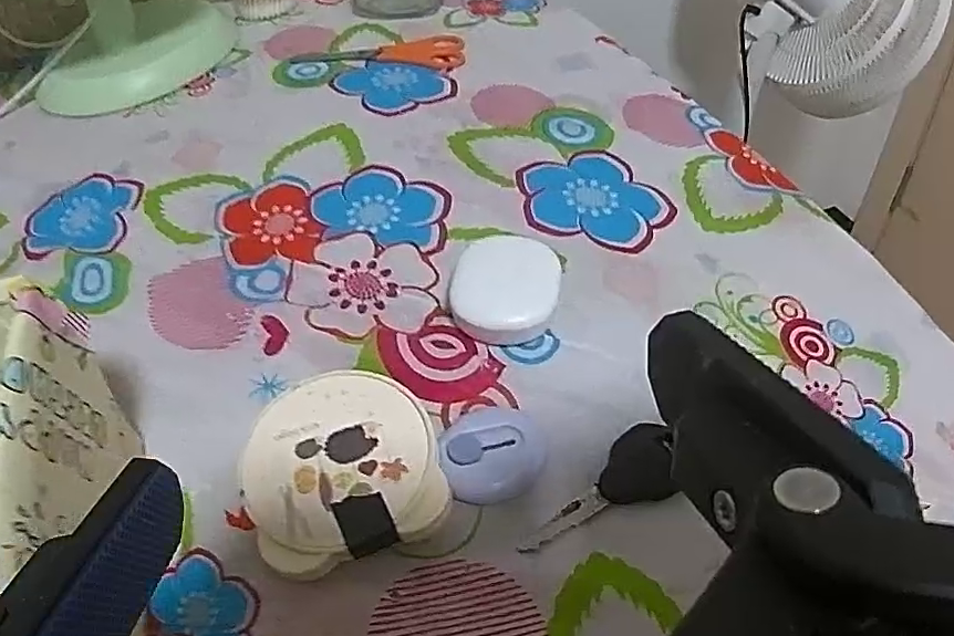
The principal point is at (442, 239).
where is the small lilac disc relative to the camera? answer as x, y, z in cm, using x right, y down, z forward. 1.5, 6.6, 23.6
